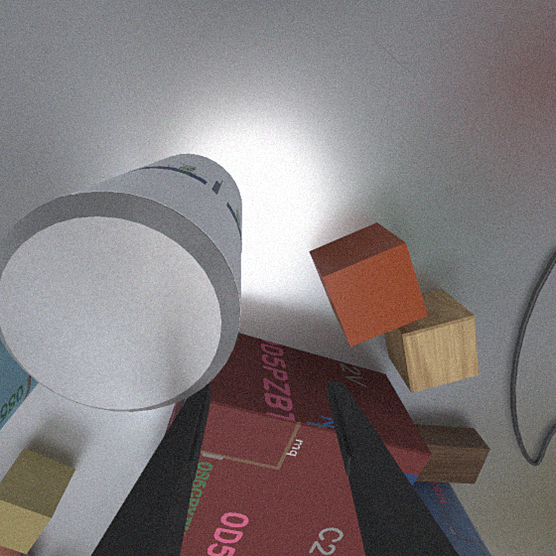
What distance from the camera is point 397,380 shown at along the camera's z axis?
258 millimetres

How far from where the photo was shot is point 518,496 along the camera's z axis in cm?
30.9

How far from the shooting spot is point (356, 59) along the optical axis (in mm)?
186

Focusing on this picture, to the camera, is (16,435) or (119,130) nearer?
(119,130)

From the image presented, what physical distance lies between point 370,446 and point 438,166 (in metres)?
0.172

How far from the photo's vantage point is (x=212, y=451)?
178mm

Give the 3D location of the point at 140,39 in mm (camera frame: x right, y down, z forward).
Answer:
(-63, -109, 176)

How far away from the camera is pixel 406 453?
189 millimetres

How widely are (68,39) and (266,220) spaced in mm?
123

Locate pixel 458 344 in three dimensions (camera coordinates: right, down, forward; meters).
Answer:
(0.096, 0.035, 0.204)

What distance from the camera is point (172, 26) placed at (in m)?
0.176

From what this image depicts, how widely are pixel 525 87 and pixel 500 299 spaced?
0.120m

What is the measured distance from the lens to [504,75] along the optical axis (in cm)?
19.5

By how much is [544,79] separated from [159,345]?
0.229 metres

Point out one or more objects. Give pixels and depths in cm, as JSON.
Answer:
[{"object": "box", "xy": [286, 455], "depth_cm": 18.3}, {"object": "can", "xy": [127, 286], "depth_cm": 7.8}, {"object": "cube", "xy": [435, 345], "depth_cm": 20.3}, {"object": "block", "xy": [369, 282], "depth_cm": 18.4}]

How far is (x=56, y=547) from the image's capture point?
288mm

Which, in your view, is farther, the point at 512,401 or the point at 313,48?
the point at 512,401
